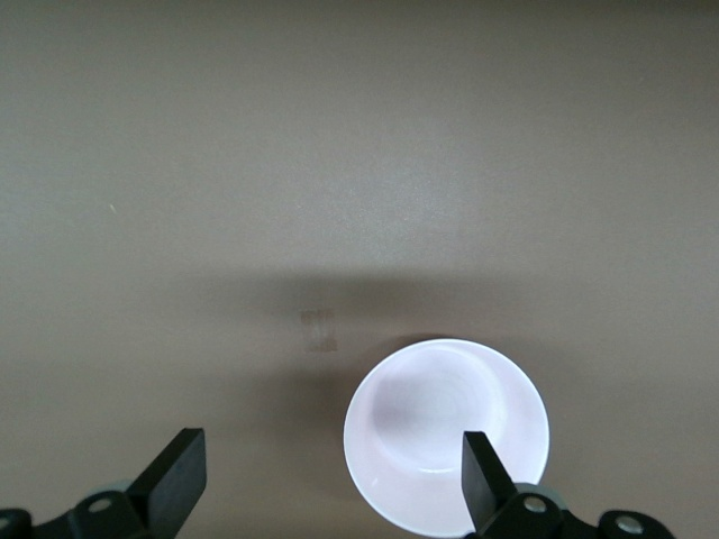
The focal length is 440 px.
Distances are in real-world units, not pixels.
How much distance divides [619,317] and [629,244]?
0.049m

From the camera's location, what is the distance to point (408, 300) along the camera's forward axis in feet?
0.955

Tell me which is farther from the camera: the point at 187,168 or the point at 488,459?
the point at 187,168

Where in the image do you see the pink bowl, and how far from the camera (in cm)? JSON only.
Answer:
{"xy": [433, 421], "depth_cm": 29.6}

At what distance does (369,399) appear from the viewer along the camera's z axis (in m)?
0.291

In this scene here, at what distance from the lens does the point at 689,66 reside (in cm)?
27.8

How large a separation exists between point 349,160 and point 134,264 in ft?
0.527

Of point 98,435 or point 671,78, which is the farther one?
point 98,435

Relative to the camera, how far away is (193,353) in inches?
11.61

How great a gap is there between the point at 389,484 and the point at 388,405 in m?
0.049

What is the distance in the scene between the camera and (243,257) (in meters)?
0.290

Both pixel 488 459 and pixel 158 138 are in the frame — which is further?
pixel 158 138

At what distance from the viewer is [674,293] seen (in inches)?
11.34

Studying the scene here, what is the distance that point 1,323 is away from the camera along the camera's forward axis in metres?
0.295

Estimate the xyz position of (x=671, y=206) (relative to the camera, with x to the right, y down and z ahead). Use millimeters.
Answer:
(203, -45, 284)

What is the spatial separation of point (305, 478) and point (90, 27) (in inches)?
13.12

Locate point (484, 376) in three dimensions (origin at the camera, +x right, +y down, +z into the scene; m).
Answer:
(0.082, 0.069, 0.292)

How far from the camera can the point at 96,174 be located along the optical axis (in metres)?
0.288
